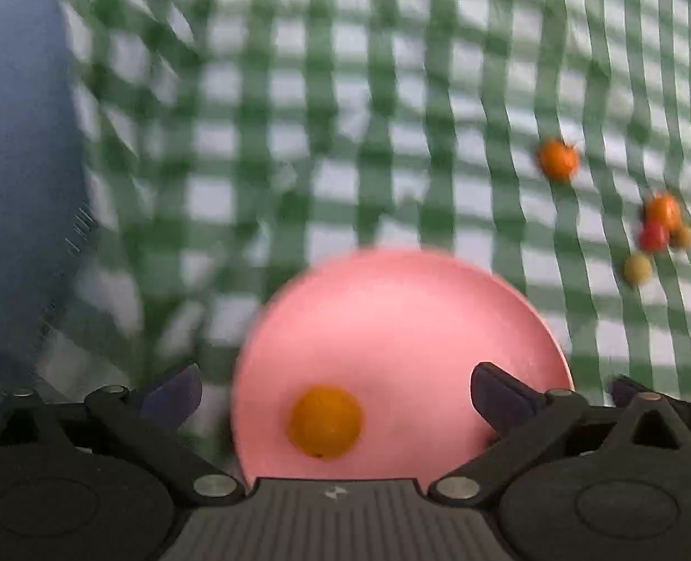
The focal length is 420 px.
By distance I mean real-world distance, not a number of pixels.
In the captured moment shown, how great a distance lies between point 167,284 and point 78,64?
15.3 cm

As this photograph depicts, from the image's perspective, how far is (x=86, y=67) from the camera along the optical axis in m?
0.196

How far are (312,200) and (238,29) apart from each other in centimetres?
19.3

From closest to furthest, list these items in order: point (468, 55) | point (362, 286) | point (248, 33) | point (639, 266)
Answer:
point (362, 286)
point (639, 266)
point (248, 33)
point (468, 55)

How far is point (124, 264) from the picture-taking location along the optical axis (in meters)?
0.210

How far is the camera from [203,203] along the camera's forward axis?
28.1 centimetres

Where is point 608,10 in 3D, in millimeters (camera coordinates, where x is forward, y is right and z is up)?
(327, 307, 306)

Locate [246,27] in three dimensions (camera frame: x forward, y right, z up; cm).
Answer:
(32.8, -9.3, 23.7)

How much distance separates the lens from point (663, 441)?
6.8cm

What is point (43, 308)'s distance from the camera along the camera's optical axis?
0.635 ft

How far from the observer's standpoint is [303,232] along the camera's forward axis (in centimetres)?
28.6

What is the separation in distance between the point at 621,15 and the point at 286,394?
52.5 centimetres

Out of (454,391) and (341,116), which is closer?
(454,391)

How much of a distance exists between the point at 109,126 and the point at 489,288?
26.5cm

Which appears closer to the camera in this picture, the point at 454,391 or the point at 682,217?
the point at 454,391

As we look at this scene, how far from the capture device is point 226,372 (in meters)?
0.228

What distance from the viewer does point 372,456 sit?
21.3 centimetres

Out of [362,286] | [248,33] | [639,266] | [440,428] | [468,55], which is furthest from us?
[468,55]

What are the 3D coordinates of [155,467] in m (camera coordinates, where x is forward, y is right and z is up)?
(0.063, -0.034, -0.034)

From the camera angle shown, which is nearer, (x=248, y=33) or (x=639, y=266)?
(x=639, y=266)

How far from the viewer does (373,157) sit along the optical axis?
1.067 ft

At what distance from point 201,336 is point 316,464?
0.099 metres

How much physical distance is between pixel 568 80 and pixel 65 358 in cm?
50.9
